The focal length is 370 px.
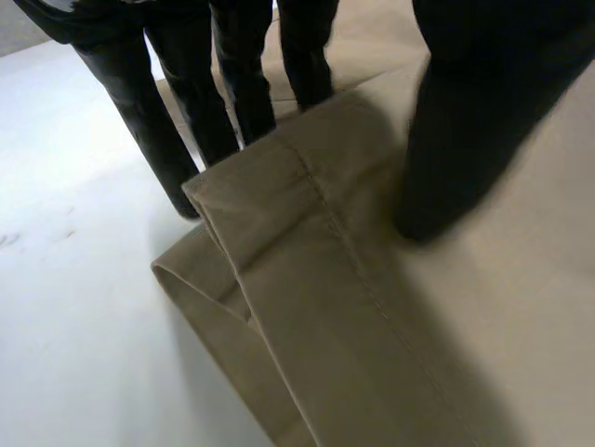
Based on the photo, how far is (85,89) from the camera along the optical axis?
480 mm

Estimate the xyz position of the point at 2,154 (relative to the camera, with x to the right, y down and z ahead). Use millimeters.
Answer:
(-340, -83, 416)

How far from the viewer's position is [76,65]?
53.5cm

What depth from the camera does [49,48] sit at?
1.925 feet

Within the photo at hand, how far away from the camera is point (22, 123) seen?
0.452 m

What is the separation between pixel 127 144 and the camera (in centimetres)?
39.5

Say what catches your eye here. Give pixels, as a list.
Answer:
- leg hem (269, 215)

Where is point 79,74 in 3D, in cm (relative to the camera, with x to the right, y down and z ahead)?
(-31.0, -21.4, 51.1)

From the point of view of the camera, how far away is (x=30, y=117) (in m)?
0.457

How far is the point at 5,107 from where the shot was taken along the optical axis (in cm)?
48.3

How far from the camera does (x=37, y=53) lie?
582 millimetres
